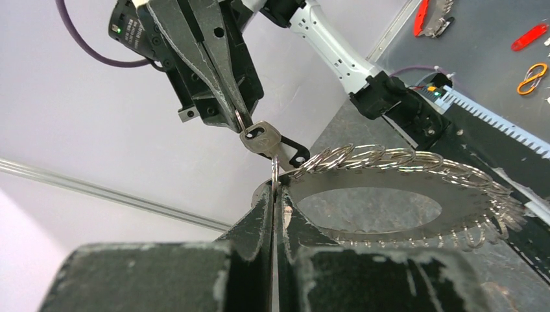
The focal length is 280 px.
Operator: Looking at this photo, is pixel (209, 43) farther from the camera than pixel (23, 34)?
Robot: Nope.
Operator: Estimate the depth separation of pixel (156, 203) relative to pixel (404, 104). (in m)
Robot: 0.48 m.
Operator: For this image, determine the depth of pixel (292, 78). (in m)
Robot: 0.84 m.
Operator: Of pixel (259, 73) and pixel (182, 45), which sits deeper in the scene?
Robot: Pixel (259, 73).
